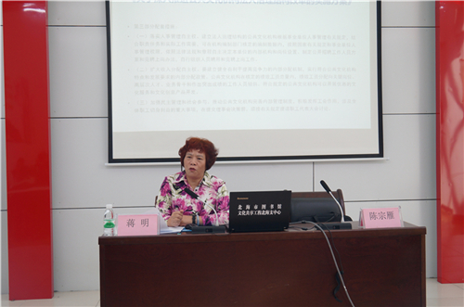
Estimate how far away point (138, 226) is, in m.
2.645
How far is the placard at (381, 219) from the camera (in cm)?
280.3
